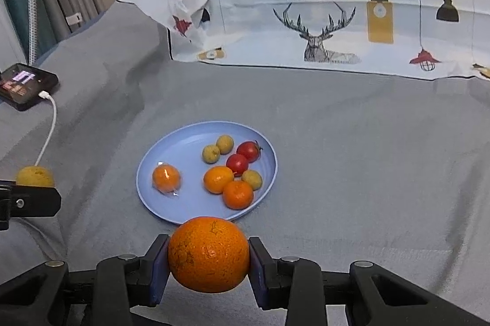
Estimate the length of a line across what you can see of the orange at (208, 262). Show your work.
True size ≈ 3.0 cm
Edges: (208, 217), (208, 293)
Size in the image = 293 − 217 = 76 px
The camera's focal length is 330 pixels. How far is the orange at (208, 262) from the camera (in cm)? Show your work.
Distance = focal length × true size / size in the image = 330 × 3.0 / 76 = 13.0 cm
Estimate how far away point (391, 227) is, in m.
0.351
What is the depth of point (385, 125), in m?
0.474
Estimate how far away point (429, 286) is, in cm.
28.1
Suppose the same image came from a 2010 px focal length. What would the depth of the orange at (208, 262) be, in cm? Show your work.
Distance = focal length × true size / size in the image = 2010 × 3.0 / 76 = 79.3 cm
